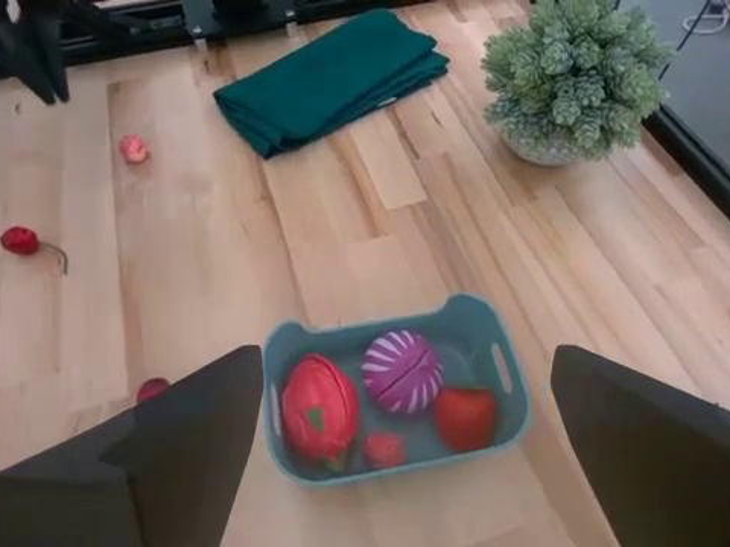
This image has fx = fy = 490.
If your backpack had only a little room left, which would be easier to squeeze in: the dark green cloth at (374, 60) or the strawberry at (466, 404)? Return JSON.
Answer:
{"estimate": "the strawberry"}
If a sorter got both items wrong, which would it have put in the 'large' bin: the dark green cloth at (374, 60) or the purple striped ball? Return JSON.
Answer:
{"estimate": "the purple striped ball"}
